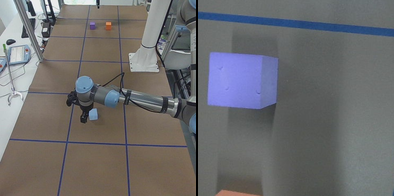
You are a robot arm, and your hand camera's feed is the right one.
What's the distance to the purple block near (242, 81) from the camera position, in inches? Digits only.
10.5
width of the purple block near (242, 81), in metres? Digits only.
0.082
